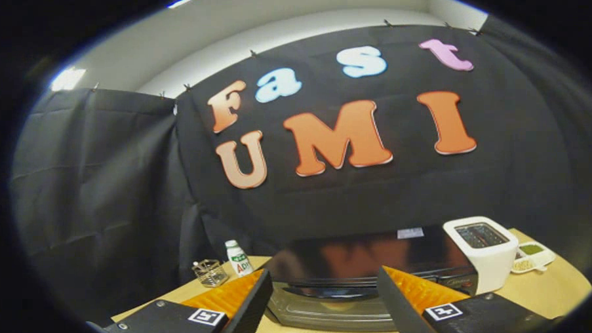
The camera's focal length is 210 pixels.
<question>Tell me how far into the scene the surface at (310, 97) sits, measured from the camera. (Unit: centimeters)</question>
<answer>The camera is 87.2 centimeters from the surface at (310, 97).</answer>
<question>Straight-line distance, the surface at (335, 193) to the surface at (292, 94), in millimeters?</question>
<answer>Best guess: 528 millimeters.</answer>
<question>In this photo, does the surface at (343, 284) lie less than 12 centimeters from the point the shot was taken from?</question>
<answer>no</answer>
